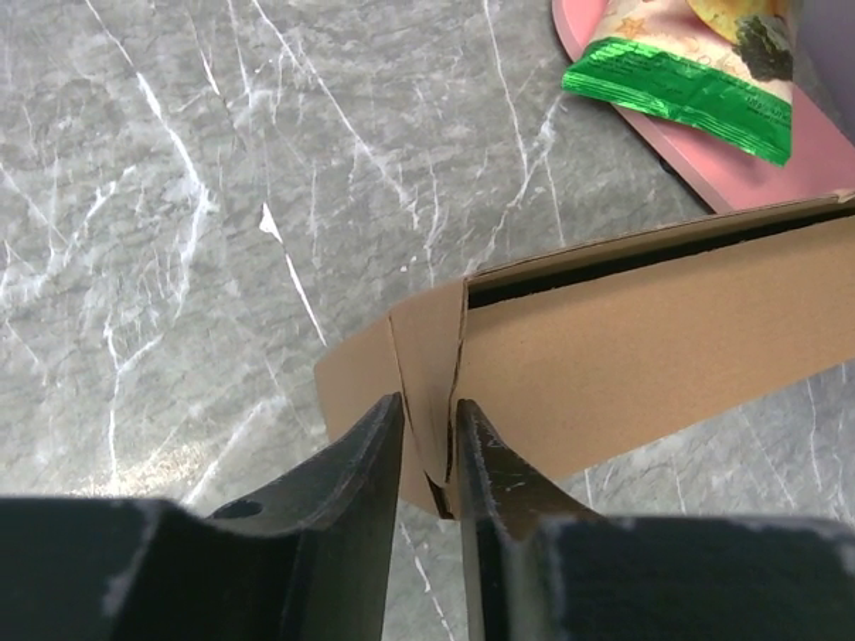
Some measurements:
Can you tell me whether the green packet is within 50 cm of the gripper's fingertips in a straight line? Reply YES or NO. YES
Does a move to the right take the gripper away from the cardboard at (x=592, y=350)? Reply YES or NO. NO
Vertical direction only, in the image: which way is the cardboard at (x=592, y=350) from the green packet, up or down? down
